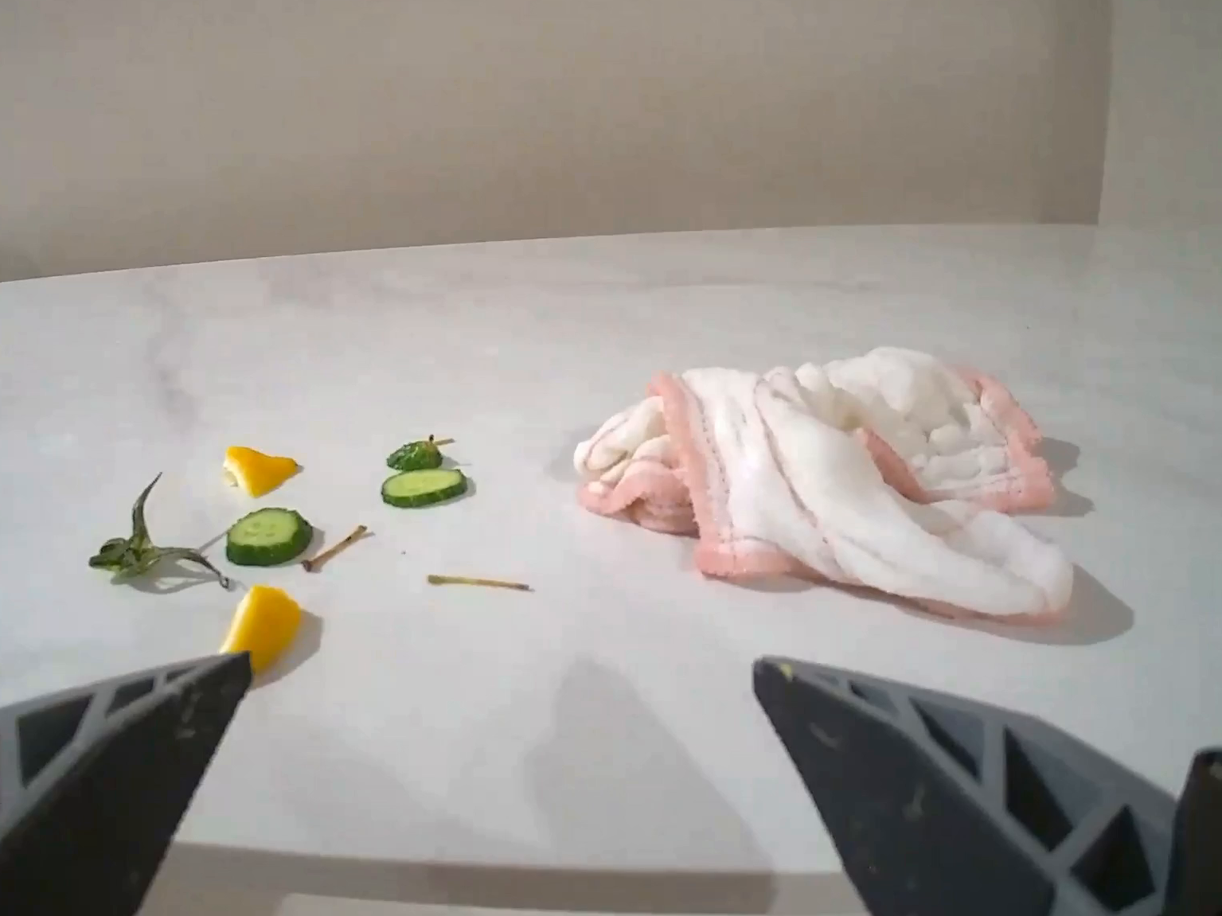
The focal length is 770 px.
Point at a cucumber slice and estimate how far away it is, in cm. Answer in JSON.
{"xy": [265, 538], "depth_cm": 22.8}
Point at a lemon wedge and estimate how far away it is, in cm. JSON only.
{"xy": [258, 473], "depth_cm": 27.7}
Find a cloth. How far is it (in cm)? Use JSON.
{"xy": [782, 467], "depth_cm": 21.6}
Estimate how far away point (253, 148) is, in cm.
105.5
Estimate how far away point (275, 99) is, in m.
1.029
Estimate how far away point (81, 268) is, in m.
1.126
